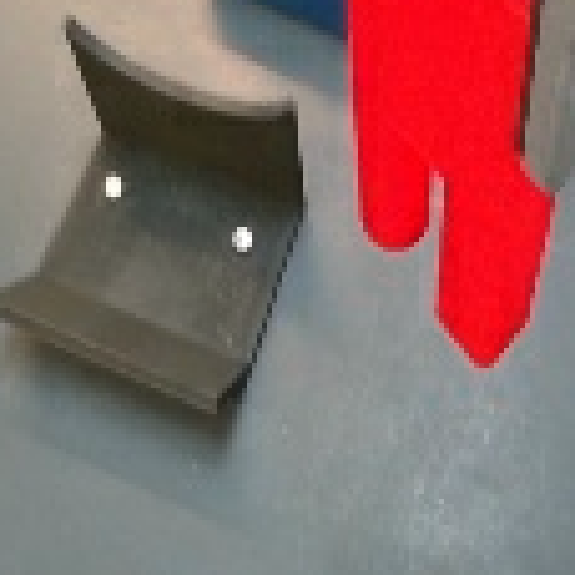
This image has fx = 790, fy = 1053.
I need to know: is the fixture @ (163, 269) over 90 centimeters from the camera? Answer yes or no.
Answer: No.
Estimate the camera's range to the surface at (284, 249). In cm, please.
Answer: It's about 42.0 centimeters away.
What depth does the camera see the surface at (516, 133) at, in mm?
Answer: 129 millimeters, roughly.
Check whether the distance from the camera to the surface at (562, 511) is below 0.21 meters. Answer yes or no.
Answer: No.
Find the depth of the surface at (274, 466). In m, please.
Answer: Its depth is about 0.389 meters.
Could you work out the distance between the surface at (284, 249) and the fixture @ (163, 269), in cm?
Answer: I'd say 6.3 centimeters.
